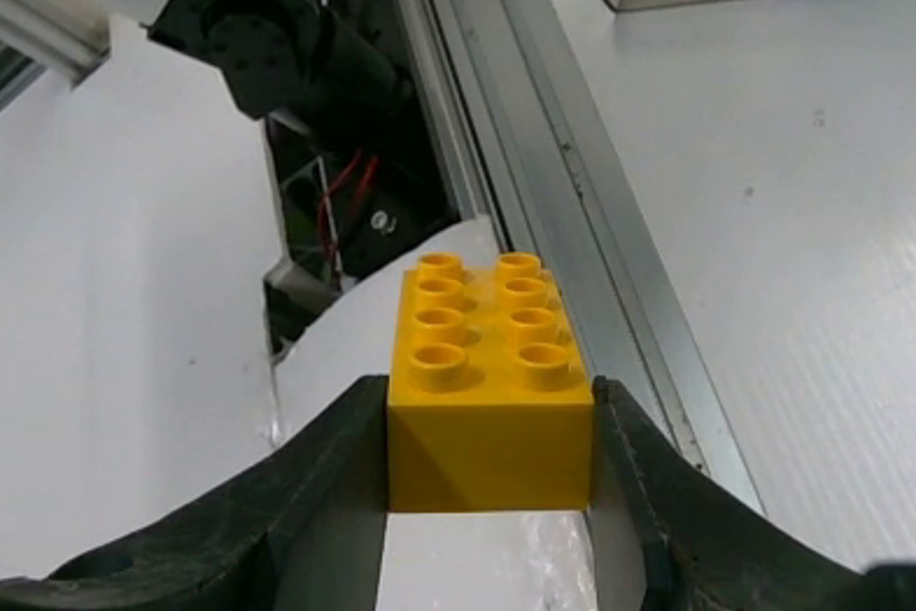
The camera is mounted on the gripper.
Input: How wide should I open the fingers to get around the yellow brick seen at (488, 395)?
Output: Around 3cm across.
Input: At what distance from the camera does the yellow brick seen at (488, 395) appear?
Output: I'd say 14cm.
